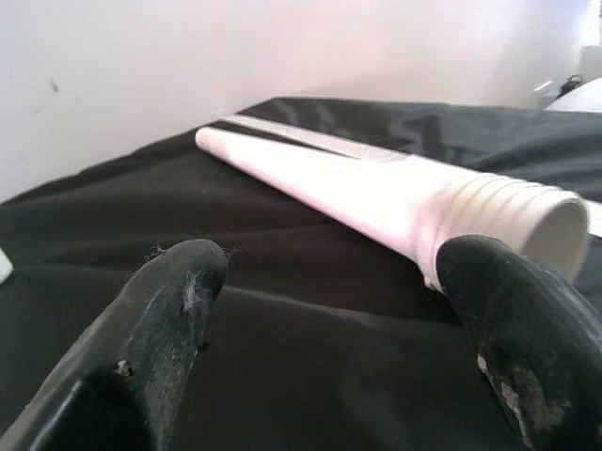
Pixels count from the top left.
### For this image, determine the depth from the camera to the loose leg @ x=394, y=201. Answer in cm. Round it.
17

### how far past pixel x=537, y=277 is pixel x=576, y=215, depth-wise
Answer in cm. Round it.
7

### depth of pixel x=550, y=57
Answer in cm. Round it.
82

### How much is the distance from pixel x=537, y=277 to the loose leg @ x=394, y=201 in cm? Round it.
11

